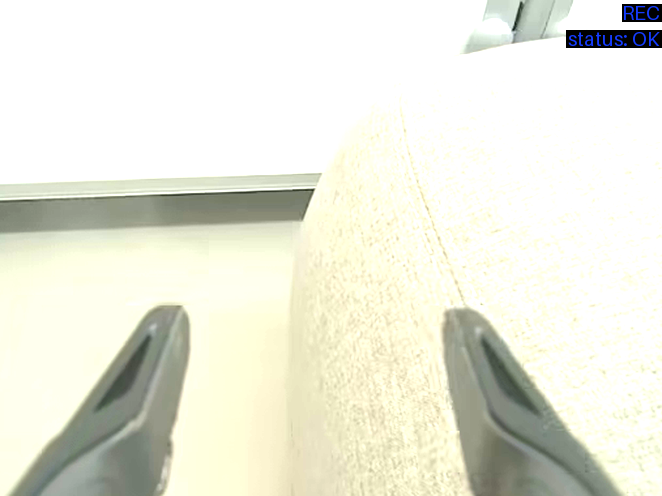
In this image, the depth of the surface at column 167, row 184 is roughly 64 cm.
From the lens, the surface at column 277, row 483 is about 49 cm away.
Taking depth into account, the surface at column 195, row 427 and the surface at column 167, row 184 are 25 cm apart.
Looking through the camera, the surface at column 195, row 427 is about 52 cm away.
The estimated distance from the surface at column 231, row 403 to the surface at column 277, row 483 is 8 cm.
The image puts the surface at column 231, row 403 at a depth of 54 cm.
